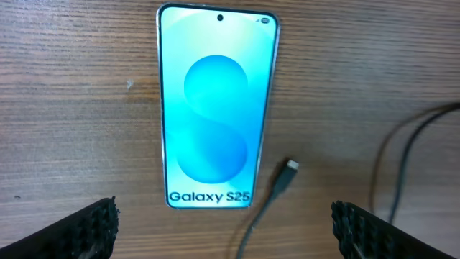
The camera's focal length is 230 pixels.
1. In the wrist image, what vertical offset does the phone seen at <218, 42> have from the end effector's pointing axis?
up: 58 mm
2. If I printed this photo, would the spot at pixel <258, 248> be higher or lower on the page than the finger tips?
lower
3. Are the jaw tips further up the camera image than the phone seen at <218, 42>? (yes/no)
no
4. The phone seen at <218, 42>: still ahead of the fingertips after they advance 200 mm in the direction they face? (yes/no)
no
